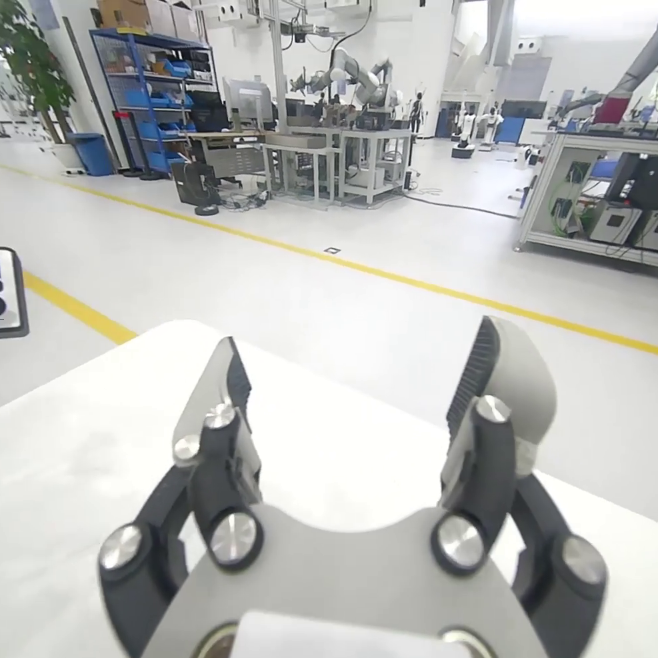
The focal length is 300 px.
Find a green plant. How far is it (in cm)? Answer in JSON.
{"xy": [5, 21], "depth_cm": 319.5}
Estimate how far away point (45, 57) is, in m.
3.508
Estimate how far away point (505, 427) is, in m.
0.074
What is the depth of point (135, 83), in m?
3.764
